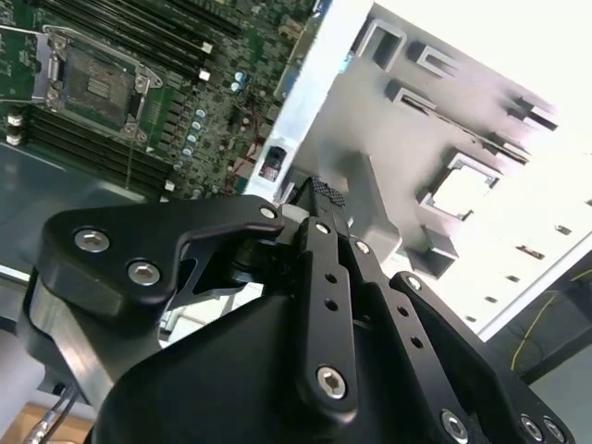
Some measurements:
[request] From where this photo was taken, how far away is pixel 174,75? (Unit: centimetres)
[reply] 32.0 cm
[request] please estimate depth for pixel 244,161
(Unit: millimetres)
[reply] 328 mm
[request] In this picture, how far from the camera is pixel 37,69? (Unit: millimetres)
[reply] 320 mm
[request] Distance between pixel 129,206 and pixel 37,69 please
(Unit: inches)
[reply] 12.8 in
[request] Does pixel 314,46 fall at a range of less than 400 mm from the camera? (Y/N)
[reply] Y
